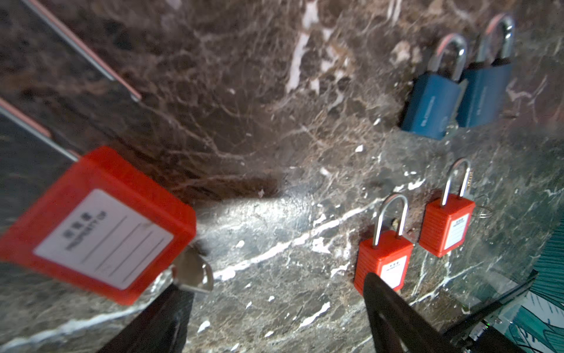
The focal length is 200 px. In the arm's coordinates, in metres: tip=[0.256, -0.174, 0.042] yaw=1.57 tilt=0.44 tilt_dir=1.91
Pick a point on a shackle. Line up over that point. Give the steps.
Shackle: at (453, 38)
Where the gripper would land: (253, 244)
Error right in the image ≈ 0.132 m
Error up in the image ≈ 0.112 m
Image right, in the arm's axes = (cos(yaw), sin(yaw)) = (cos(1.57), sin(1.57)) = (0.001, 1.000)
Image up, in the arm's axes = (-sin(yaw), cos(yaw)) = (-1.000, 0.001)
Move = error right · image right + error up · image up = 0.132 · (0.001, 1.000) + 0.112 · (-1.000, 0.001) = (-0.112, 0.132) m
Target = tip + move = (0.256, -0.174) + (-0.112, 0.132) = (0.144, -0.042) m
Distance to move = √((-0.112)² + 0.132²) = 0.173 m
Lined up before moving (within 0.02 m)? 0.173 ≥ 0.02, so no
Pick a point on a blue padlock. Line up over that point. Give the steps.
Blue padlock: at (488, 78)
Where the gripper would land: (253, 244)
Error right in the image ≈ 0.171 m
Error up in the image ≈ 0.091 m
Image right, in the arm's axes = (cos(yaw), sin(yaw)) = (cos(1.57), sin(1.57)) = (0.001, 1.000)
Image up, in the arm's axes = (-sin(yaw), cos(yaw)) = (-1.000, 0.001)
Move = error right · image right + error up · image up = 0.171 · (0.001, 1.000) + 0.091 · (-1.000, 0.001) = (-0.091, 0.171) m
Target = tip + move = (0.256, -0.174) + (-0.091, 0.171) = (0.165, -0.003) m
Distance to move = √((-0.091)² + 0.171²) = 0.194 m
Lined up before moving (within 0.02 m)? 0.194 ≥ 0.02, so no
